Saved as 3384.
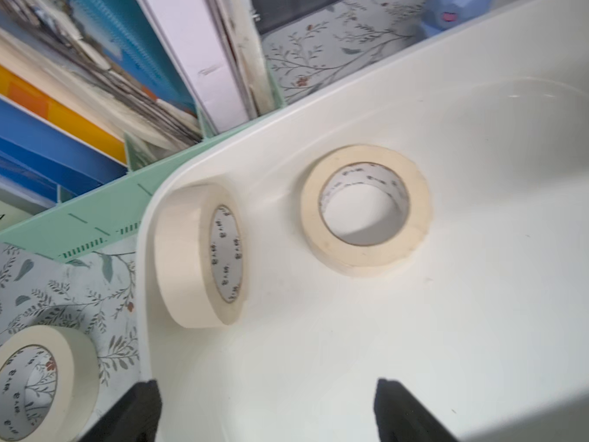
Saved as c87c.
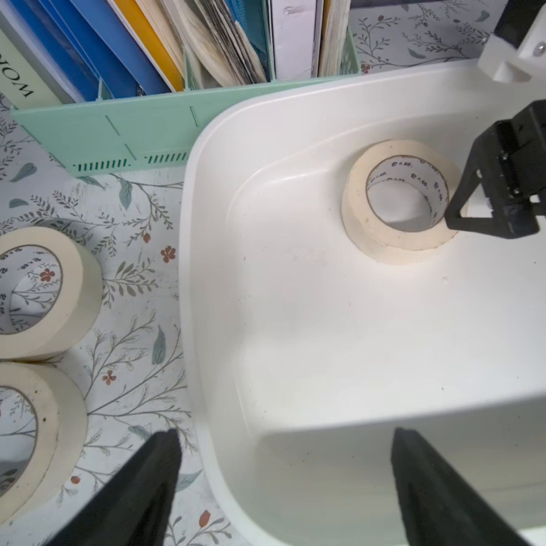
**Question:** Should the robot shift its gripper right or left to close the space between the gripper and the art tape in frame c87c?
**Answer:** right

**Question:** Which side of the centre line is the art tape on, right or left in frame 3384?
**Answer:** left

